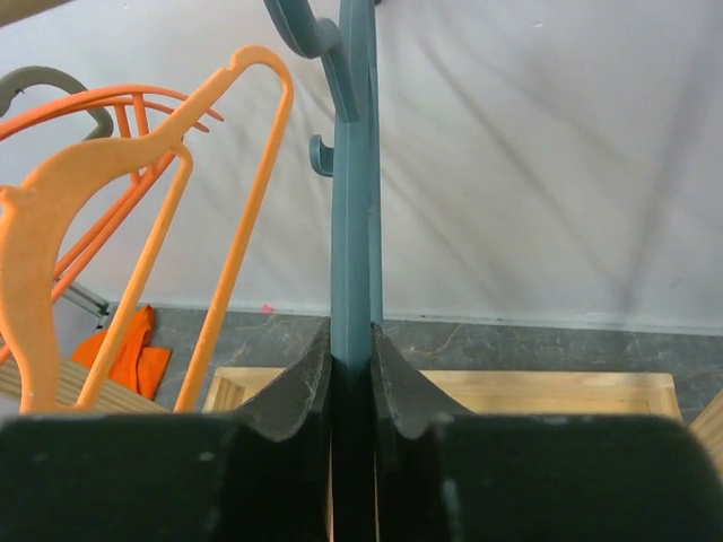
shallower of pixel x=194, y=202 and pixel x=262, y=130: pixel x=262, y=130
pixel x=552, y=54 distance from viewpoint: 29.5 cm
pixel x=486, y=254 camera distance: 49.9 cm
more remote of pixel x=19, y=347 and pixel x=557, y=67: pixel x=557, y=67
